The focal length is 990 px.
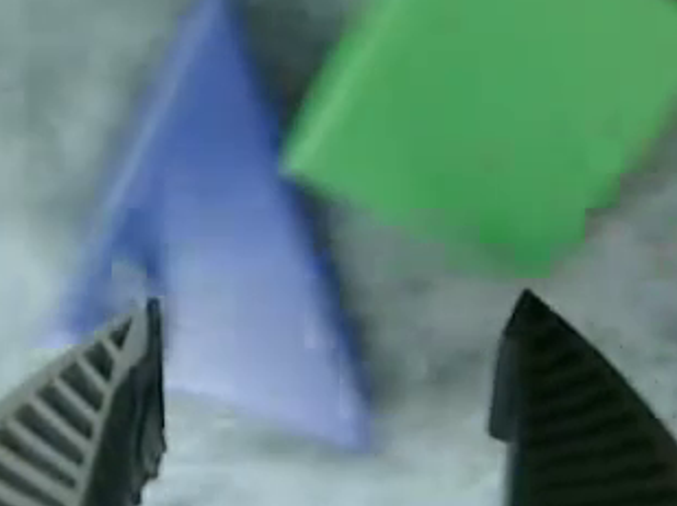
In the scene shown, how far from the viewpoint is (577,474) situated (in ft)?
0.320

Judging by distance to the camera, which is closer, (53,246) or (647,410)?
(647,410)

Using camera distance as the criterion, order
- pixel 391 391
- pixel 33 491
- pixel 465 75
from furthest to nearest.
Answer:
pixel 391 391 → pixel 465 75 → pixel 33 491

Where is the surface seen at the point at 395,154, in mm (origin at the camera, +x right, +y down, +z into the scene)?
(7, -12, 115)

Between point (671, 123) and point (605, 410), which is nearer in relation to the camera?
point (605, 410)

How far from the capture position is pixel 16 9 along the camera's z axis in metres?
0.115

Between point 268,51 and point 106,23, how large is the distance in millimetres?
20

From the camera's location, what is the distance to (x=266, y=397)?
0.459 ft

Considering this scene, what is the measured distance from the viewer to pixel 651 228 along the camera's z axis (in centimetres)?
13.5

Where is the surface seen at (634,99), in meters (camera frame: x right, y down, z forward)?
(0.034, -0.018, 0.116)

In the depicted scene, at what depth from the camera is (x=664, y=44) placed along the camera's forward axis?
0.373 ft

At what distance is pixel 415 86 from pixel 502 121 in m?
0.011

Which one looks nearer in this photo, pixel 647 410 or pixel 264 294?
pixel 647 410

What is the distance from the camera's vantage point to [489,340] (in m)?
0.141

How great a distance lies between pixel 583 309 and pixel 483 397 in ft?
0.063

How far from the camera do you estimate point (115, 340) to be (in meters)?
0.115

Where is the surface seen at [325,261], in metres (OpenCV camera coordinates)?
(-0.002, 0.001, 0.134)

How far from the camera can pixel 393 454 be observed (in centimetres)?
14.9

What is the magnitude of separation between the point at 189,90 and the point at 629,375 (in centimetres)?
7.6

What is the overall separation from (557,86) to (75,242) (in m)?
0.064

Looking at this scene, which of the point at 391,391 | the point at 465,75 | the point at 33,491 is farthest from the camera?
the point at 391,391

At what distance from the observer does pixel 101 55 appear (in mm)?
119
